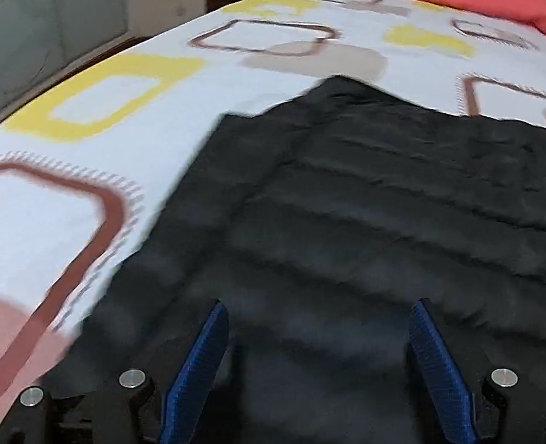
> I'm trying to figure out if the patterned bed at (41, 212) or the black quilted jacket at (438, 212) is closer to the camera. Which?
black quilted jacket
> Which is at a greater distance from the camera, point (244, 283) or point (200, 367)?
point (244, 283)
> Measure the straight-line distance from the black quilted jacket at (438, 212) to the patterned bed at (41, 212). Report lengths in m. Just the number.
0.302
